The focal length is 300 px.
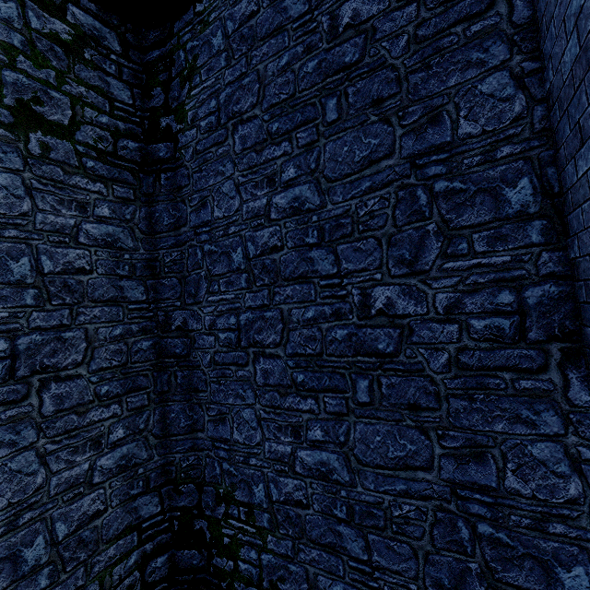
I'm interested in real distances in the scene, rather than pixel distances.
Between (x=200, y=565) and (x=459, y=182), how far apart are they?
6823 mm

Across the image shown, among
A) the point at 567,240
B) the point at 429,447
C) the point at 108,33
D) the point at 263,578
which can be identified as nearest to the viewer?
the point at 567,240

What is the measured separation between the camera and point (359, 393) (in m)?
3.57

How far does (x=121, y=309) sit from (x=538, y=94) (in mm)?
5868

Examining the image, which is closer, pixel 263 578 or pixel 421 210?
pixel 421 210

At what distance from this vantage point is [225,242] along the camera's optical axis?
15.3 ft

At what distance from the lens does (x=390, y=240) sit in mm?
3379

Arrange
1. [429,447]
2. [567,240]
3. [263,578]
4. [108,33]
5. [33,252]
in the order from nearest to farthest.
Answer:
[567,240] < [429,447] < [33,252] < [263,578] < [108,33]

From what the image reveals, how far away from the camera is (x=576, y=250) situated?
2416mm

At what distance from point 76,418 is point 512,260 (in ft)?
18.6

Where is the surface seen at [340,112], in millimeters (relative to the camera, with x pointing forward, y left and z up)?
(3680, -569, 2283)

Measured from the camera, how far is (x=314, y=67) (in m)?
3.86

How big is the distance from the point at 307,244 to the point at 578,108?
8.79 ft

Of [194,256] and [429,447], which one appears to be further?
[194,256]

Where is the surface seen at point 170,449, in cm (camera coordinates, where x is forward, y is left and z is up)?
(504, 214, -264)

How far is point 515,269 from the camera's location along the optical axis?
2795 millimetres

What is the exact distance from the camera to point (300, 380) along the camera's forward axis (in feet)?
13.1

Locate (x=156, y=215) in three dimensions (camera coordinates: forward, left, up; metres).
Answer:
(5.28, 2.48, 1.43)

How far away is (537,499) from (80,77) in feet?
26.2

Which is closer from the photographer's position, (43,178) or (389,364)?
(389,364)

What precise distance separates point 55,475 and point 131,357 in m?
1.72

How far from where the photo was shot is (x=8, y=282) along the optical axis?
144 inches

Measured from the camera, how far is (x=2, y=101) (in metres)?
3.80
